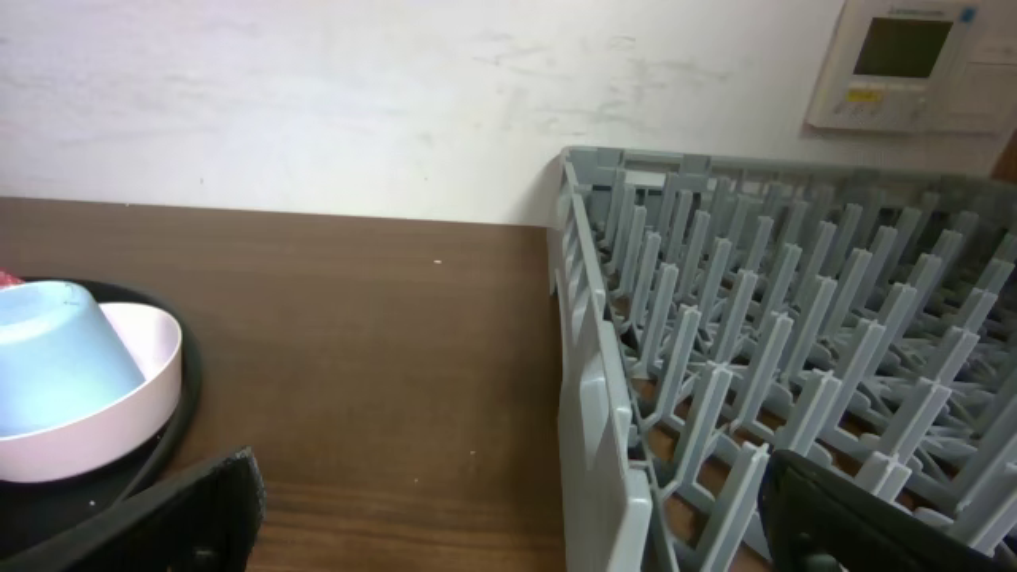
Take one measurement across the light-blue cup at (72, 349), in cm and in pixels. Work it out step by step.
True span ~ 7.3 cm
Edges: (72, 283), (72, 420)
Apparent span = 420 - 283 = 137 px
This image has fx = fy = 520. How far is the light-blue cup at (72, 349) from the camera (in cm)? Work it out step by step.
Depth = focal length * true span / apparent span = 520 * 7.3 / 137 = 27.7 cm
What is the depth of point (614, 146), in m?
0.574
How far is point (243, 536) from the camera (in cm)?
9.0
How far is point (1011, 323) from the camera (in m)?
0.451
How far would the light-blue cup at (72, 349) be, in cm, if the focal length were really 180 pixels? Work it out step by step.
Depth = focal length * true span / apparent span = 180 * 7.3 / 137 = 9.6 cm
